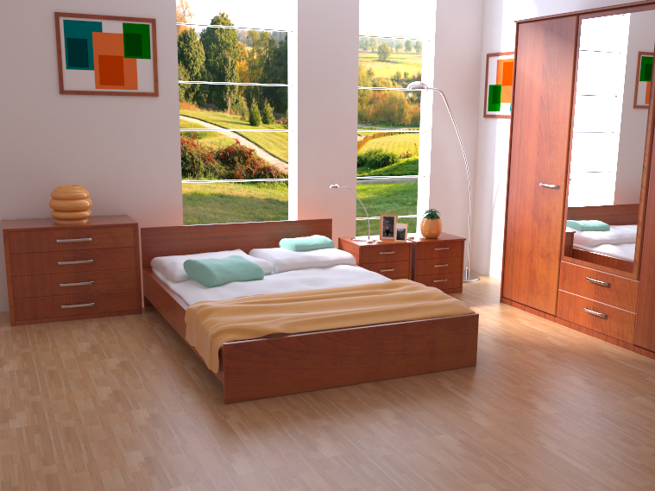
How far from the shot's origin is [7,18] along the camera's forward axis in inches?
197

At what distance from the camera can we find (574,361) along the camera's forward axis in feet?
13.9

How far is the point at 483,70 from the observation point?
643 cm

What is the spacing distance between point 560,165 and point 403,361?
6.10 ft

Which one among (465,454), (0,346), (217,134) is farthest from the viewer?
(217,134)

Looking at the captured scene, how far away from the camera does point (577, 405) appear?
11.8ft

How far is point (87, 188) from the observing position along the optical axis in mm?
5349

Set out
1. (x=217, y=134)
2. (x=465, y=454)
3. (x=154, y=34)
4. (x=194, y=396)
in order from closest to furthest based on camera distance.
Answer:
(x=465, y=454)
(x=194, y=396)
(x=154, y=34)
(x=217, y=134)

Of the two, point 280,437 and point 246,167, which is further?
point 246,167

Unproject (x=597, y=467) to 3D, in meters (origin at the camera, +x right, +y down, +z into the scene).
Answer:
(1.07, 0.88, 2.96)

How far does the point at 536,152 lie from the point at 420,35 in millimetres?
3308

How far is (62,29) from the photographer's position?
16.8 feet

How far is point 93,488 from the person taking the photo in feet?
9.17

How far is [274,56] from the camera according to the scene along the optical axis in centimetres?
784

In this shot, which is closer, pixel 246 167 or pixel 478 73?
pixel 478 73

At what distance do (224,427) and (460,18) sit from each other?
427 centimetres

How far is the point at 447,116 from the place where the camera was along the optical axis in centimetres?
641

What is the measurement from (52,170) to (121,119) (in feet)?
1.89

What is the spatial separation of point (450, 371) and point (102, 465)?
190 centimetres

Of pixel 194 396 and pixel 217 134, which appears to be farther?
pixel 217 134

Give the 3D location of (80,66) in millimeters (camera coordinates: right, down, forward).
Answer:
(-1633, -1181, 5210)

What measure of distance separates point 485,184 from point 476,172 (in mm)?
166

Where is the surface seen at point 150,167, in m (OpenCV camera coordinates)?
(-1.25, -0.55, 5.50)
